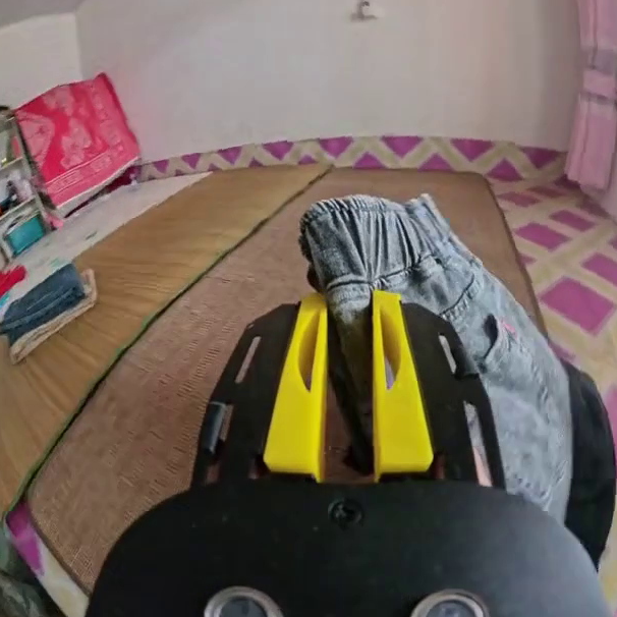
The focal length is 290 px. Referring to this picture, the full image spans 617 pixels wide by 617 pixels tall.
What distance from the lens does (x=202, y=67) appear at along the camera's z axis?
1922 mm

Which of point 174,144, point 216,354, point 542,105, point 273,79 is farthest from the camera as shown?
point 174,144

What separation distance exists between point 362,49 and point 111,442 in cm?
242.2

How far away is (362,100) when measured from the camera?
1729mm

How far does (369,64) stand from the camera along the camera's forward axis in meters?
1.537

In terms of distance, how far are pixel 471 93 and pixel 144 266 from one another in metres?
2.244

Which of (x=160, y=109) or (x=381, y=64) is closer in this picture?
(x=381, y=64)

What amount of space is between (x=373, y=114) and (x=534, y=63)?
1218 millimetres

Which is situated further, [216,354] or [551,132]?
[551,132]

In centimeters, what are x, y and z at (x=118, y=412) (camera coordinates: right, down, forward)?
(-54.3, 29.3, 71.2)

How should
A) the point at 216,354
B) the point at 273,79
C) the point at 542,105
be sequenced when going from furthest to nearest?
1. the point at 273,79
2. the point at 542,105
3. the point at 216,354

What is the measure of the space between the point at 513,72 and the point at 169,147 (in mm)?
3141

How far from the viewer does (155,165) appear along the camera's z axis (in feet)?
9.280

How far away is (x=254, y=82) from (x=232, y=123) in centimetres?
42.3

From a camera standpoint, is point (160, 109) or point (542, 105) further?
point (160, 109)

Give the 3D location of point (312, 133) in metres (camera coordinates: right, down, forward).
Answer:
(-0.010, -1.360, 2.038)

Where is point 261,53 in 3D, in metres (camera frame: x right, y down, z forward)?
(-0.451, -1.934, 1.712)

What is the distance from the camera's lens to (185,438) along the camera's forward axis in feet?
2.101

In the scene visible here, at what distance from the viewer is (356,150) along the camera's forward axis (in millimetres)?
1987

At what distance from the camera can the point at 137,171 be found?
117.33 inches

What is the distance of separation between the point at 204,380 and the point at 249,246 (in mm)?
702

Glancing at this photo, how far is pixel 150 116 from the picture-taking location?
242.4 cm

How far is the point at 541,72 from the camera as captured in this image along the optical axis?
1.074 metres
